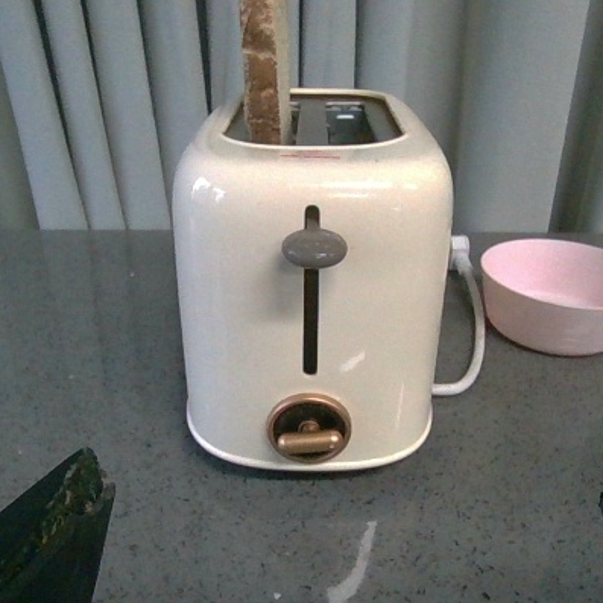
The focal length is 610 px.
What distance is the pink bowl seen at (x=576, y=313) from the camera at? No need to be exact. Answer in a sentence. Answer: The camera sees the pink bowl at a depth of 39 centimeters.
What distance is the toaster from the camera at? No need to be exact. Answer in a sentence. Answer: The camera sees the toaster at a depth of 22 centimeters.
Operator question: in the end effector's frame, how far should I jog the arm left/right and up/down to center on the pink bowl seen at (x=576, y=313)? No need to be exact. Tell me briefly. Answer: Shift 17 centimeters right and 12 centimeters down.
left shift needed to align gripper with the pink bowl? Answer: No
